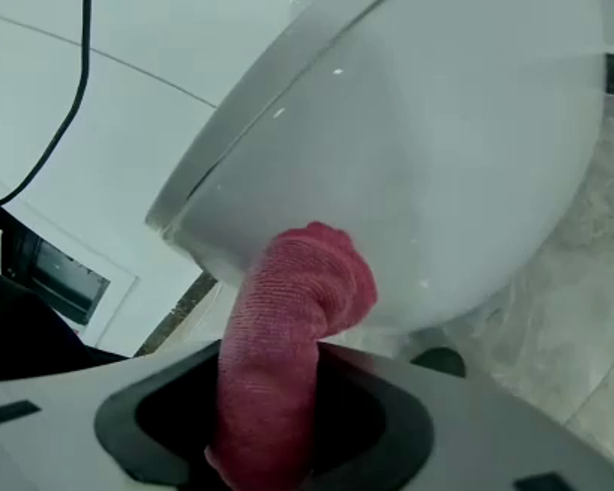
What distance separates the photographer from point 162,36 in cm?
50.8

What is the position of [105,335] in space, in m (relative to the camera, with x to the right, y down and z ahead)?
(-1.076, 0.518, 0.906)

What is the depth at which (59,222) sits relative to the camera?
63.4cm

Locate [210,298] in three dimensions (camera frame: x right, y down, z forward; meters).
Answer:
(-0.441, 0.250, 0.979)

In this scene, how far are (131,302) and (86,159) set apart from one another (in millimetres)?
697

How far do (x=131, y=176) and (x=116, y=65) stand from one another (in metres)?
0.433

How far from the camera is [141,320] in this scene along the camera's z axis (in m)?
0.951

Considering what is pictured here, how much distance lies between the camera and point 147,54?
521 millimetres

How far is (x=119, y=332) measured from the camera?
0.929 metres

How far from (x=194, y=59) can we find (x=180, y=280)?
3.042ft

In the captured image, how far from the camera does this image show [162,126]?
668 mm

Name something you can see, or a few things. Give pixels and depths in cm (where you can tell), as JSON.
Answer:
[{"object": "pink cloth", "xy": [285, 343], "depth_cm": 7.3}, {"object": "bowl", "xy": [446, 158]}]

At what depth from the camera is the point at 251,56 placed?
65.5 cm

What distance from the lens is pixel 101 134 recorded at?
0.582m

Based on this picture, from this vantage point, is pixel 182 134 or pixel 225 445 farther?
pixel 182 134

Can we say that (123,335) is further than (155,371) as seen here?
Yes

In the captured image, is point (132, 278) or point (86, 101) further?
point (132, 278)

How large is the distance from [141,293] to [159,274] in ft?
0.503
